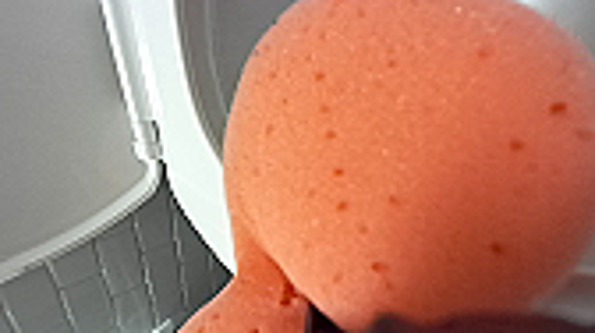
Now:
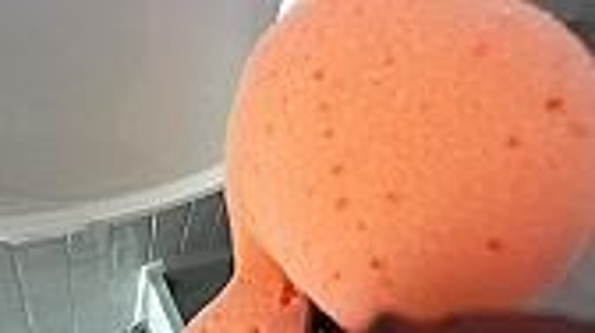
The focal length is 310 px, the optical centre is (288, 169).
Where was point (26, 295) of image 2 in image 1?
out of view
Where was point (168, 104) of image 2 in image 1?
[68, 156]
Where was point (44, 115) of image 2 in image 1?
out of view
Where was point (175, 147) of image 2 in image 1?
[86, 188]
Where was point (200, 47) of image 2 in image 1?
[77, 109]
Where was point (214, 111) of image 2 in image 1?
[108, 152]
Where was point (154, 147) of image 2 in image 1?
[68, 192]
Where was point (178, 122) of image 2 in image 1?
[82, 168]
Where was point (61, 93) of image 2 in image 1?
out of view
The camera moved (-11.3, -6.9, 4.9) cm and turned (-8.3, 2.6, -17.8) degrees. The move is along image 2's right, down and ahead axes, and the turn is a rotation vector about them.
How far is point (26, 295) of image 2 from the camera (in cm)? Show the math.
Same point in image 1: out of view, so can't triangulate
Depth ≈ 60.7 cm
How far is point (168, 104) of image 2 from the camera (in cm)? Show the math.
Same point in image 1: (68, 156)
Lens distortion: small
Without the rotation = (68, 156) rotated by (8.3, -2.6, 17.8) degrees = (61, 36)
Parallax in x = 61 − 168 = -107 px
Pixels from centre = 61 − 288 = -227 px
Depth = (focal length × move right − pixels from centre × move ahead) / parallax = (310 × (-11.3) − (-227) × 4.9) / (-107) = (-3503 − (-1112.3)) / (-107) = -2390.7 / (-107) = 22.3 cm
